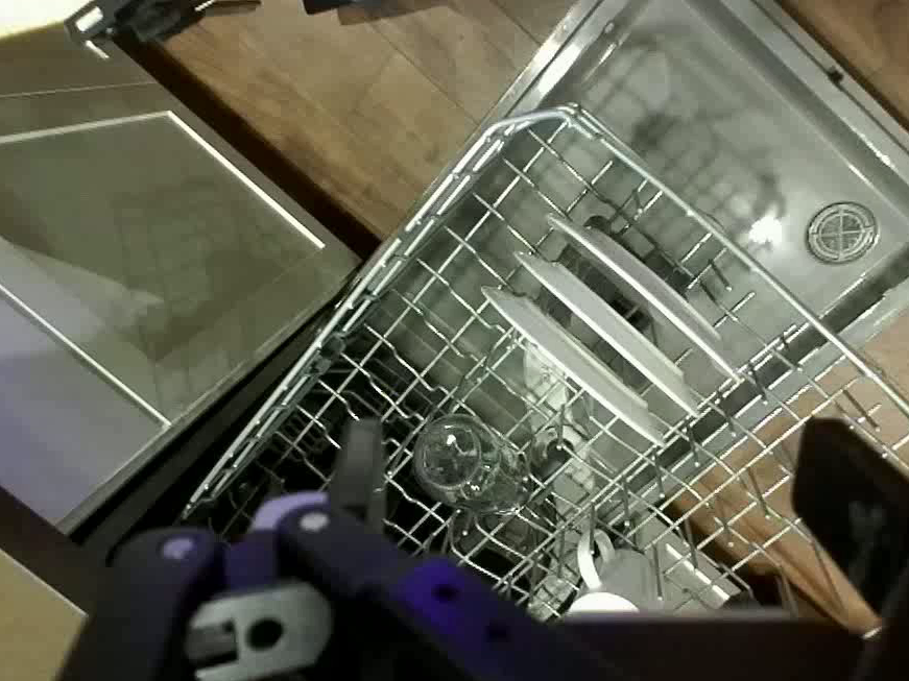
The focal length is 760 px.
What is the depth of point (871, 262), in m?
1.00
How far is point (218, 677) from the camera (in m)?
0.11
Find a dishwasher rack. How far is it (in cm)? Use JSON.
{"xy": [417, 356], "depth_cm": 78.1}
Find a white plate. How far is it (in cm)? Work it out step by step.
Pixel: (575, 361)
Endpoints: (495, 288), (661, 439)
Apparent span = √((661 - 495)² + (439 - 288)²) = 224 px
True span ≈ 17.4 cm
Depth = focal length × true span / apparent span = 760 × 17.4 / 224 = 59.0 cm
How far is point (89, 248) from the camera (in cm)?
81.3
